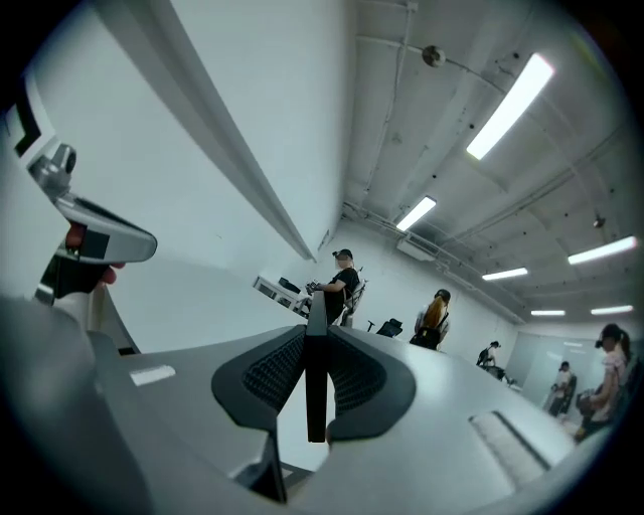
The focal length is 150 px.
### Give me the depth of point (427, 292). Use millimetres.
3807

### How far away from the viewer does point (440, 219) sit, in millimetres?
2801

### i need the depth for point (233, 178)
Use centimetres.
84.1

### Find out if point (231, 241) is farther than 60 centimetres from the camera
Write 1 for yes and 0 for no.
1

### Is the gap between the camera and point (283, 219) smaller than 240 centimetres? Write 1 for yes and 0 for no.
1

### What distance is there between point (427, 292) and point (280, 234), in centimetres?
430.6

